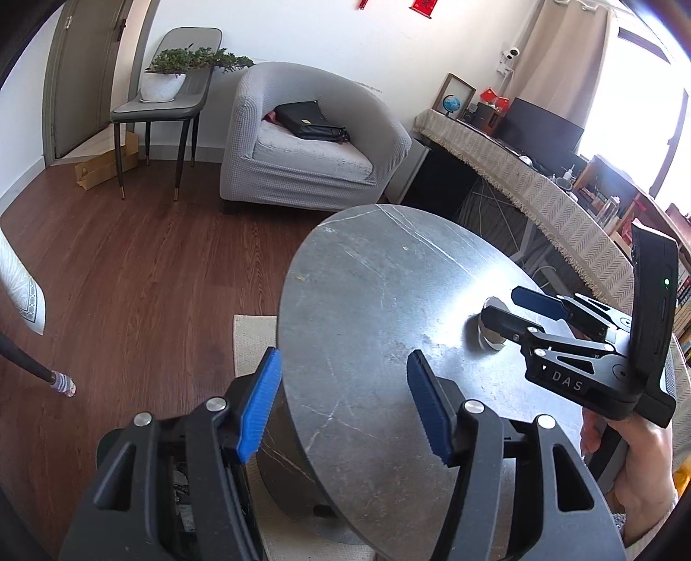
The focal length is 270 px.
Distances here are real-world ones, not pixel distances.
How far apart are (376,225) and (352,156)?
81.6cm

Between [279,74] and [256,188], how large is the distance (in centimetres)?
62.9

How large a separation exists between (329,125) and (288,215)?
0.462m

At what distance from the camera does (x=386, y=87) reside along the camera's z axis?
1229 millimetres

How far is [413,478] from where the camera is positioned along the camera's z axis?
123 millimetres

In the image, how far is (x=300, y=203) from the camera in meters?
1.039

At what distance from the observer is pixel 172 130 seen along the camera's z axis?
109.4 centimetres

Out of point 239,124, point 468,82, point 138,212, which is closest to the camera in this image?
point 239,124

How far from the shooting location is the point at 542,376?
11.3 centimetres

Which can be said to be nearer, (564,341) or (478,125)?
(564,341)

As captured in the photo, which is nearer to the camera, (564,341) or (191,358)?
(564,341)

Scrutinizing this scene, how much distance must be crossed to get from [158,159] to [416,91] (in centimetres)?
163.0

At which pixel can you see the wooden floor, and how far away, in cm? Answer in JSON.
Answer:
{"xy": [128, 281], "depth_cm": 65.8}

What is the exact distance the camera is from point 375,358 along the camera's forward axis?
0.177 m

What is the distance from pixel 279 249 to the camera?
1.008 meters

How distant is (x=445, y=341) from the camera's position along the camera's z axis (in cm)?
21.4

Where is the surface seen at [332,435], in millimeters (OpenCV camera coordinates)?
(-6, 83, 131)

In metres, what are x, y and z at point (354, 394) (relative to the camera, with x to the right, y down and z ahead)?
(0.007, 0.066, 0.153)
